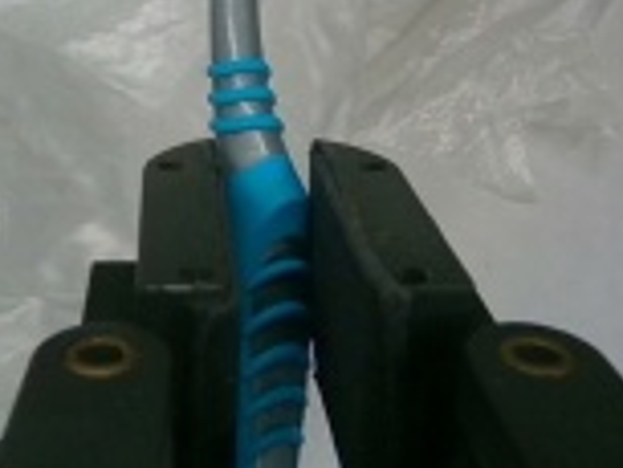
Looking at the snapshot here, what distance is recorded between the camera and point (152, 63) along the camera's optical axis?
0.803ft

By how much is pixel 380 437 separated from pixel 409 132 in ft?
0.598

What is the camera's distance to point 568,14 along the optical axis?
0.277 m

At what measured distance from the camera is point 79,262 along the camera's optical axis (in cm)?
22.6

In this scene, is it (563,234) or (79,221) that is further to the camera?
(563,234)

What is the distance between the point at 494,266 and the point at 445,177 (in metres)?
0.028

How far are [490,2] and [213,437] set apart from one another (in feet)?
0.735

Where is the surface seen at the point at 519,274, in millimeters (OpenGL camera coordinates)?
(55, -10, -249)

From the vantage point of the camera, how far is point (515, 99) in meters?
0.265

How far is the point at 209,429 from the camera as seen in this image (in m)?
0.076

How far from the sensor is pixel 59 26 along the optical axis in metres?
0.242

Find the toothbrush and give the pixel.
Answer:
(254, 120)

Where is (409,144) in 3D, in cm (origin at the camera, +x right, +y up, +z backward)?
(2.7, 2.6, -25.3)

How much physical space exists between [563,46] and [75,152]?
14.9 cm

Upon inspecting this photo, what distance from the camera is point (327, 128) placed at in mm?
249

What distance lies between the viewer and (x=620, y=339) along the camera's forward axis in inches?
9.82
